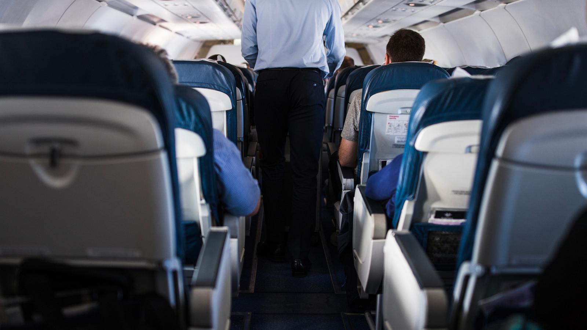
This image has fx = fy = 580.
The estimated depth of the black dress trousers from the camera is 10 feet.
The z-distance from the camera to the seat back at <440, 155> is 7 feet.
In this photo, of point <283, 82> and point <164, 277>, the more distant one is point <283, 82>.
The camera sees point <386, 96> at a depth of 9 feet.
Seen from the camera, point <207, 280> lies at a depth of 6 feet.
